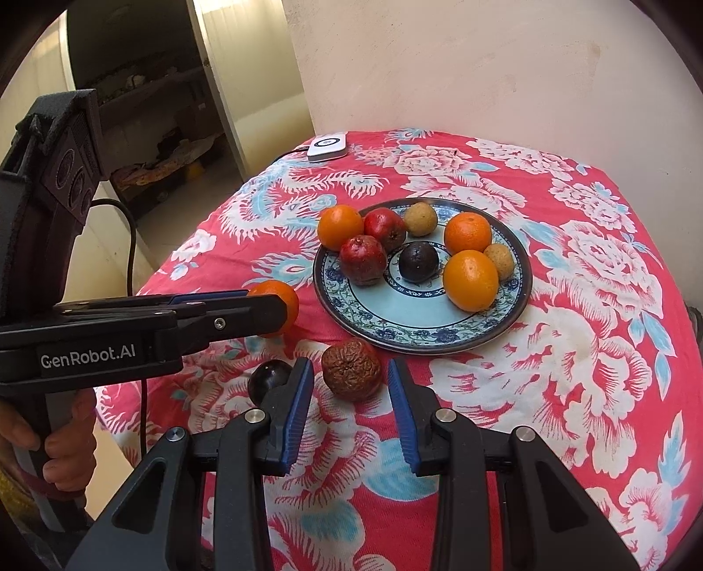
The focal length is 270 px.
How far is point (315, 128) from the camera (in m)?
0.465
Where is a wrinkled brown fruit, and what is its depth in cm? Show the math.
Location: (350, 363)
Edge pixels: (340, 342), (362, 399)
Apparent size = sqrt((362 - 340)^2 + (399 - 342)^2) = 61 px
Real size: about 2.9 cm
Distance = focal length * real size / apparent size = 270 * 2.9 / 61 = 12.8 cm
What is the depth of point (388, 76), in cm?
33.9
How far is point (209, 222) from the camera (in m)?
0.304
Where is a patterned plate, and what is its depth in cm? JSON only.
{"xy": [401, 316], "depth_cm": 15.9}
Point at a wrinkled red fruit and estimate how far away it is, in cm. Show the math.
Location: (362, 254)
Edge pixels: (359, 235), (366, 285)
Apparent size = sqrt((366 - 359)^2 + (285 - 235)^2) = 50 px
Real size: about 3.1 cm
Distance = focal length * real size / apparent size = 270 * 3.1 / 50 = 16.7 cm
